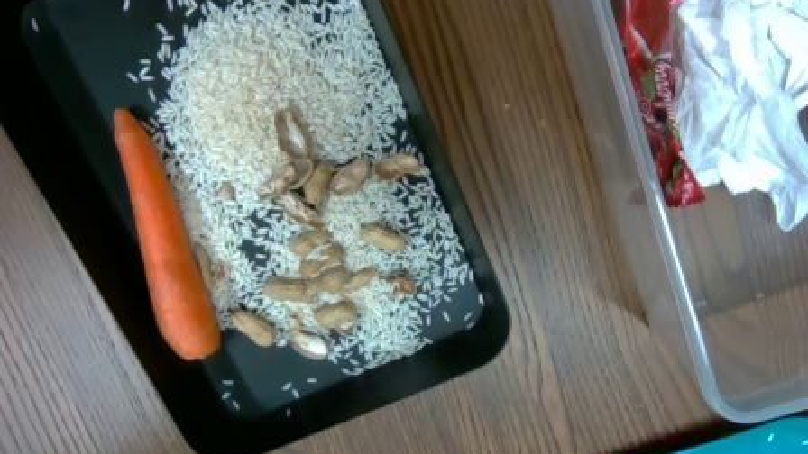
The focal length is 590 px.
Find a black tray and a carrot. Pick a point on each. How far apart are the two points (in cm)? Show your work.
Black tray: pixel (58, 127), depth ≈ 30.1 cm
Carrot: pixel (183, 303), depth ≈ 30.8 cm
Gap across the image ≈ 11.1 cm
Depth gap = 30.8 − 30.1 = 0.7 cm
Distance = √(gap across the image² + depth gap²) = √(11.1² + 0.7²) = 11.1 cm
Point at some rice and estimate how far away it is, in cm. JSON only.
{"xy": [278, 51], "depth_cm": 29.7}
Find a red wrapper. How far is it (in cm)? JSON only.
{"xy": [646, 72], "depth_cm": 27.1}
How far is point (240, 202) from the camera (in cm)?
31.4
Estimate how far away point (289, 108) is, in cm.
30.4
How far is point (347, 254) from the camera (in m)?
0.33
